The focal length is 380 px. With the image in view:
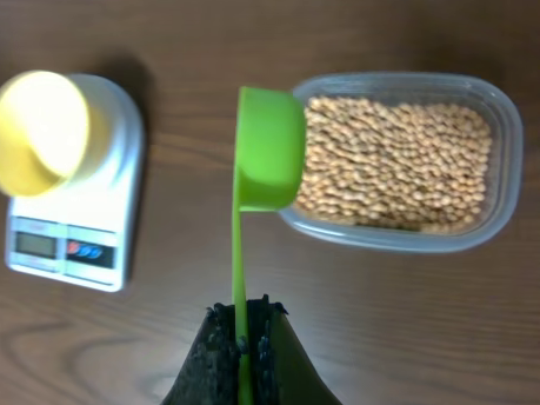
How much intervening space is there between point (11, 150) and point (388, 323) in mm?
389

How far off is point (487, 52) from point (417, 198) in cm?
15.0

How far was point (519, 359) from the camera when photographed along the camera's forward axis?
30.8cm

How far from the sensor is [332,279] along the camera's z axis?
0.344 meters

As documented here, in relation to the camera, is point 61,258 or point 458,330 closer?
point 458,330

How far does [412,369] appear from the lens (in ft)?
1.059

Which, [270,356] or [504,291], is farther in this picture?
[504,291]

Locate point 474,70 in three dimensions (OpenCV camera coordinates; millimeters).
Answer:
(170, -111, 336)

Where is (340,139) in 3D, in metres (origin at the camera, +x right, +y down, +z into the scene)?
(0.052, -0.047, 0.292)

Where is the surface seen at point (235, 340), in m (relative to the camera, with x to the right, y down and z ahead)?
(-0.007, 0.030, 0.081)

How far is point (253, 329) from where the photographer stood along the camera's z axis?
8.3cm

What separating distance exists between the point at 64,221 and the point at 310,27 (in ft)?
1.047

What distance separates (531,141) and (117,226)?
371 millimetres

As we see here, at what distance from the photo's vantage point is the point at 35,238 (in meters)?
0.396

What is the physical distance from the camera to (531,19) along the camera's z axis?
13.05 inches

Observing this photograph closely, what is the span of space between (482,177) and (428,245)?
0.217 feet

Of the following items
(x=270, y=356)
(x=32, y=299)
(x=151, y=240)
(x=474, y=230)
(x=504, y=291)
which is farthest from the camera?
(x=32, y=299)

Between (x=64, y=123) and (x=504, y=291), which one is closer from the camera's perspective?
(x=504, y=291)

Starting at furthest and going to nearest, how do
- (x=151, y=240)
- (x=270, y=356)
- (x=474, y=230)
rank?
1. (x=151, y=240)
2. (x=474, y=230)
3. (x=270, y=356)

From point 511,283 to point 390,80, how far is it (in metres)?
0.185

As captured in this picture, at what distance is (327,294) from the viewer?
1.126ft

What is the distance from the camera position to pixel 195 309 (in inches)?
14.51

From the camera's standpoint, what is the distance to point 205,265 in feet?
1.215
